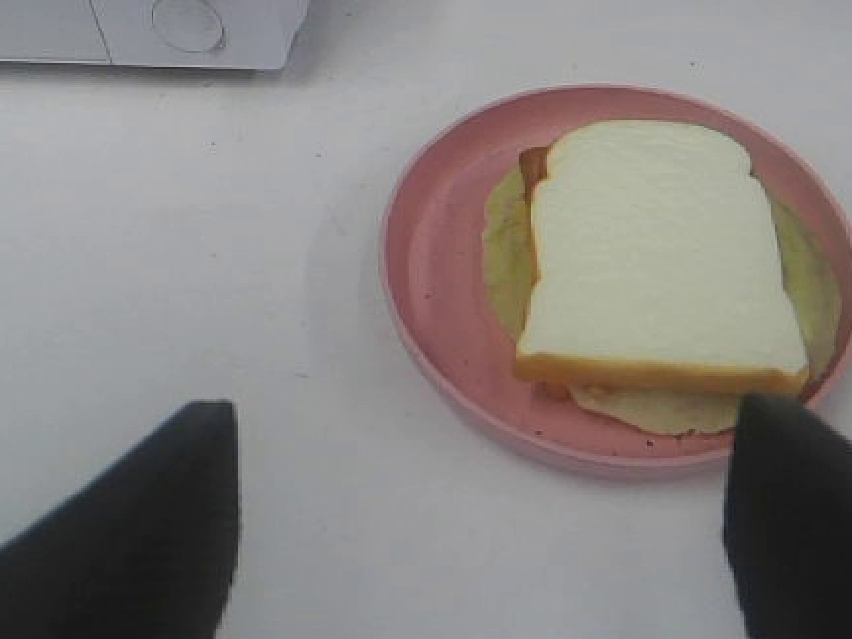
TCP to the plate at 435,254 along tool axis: 320 millimeters
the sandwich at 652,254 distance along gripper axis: 265 millimeters
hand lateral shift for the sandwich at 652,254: 74 millimeters to the right
